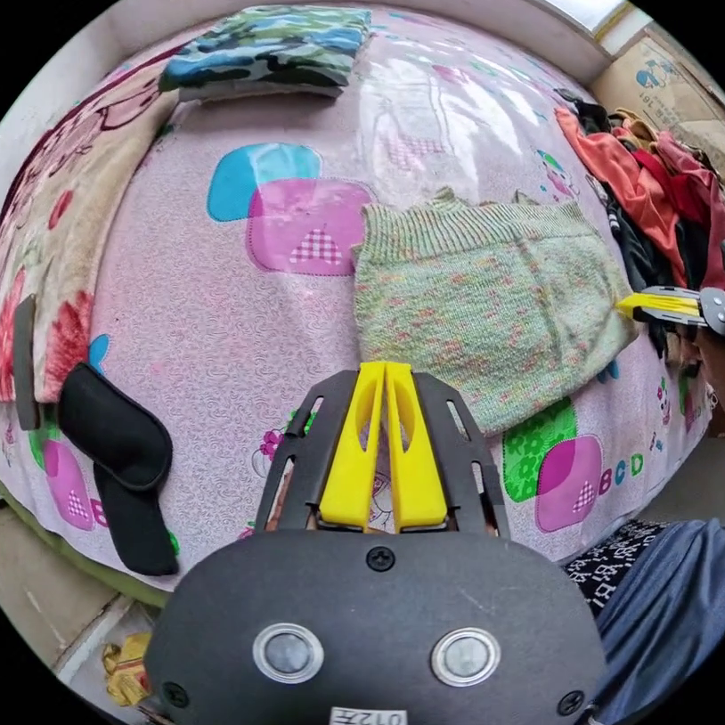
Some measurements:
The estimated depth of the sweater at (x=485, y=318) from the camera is 22.3 cm.
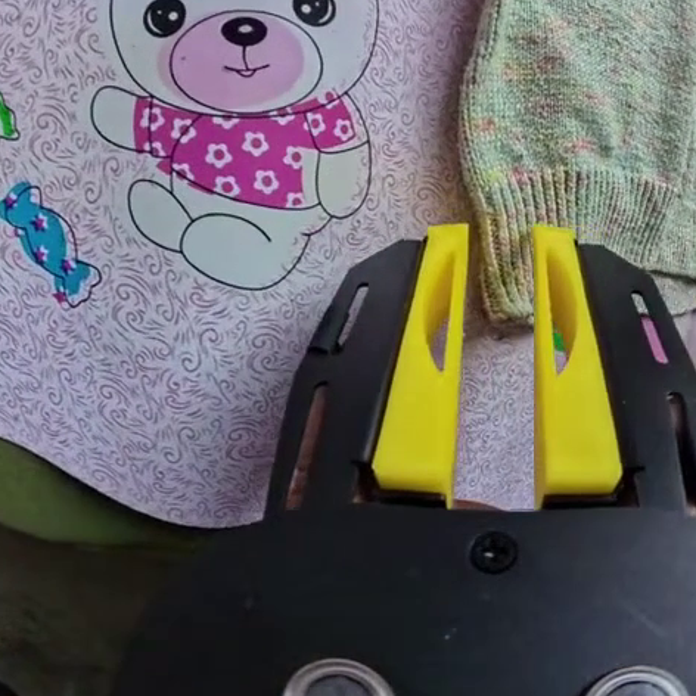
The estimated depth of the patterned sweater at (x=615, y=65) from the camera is 16.9 cm.
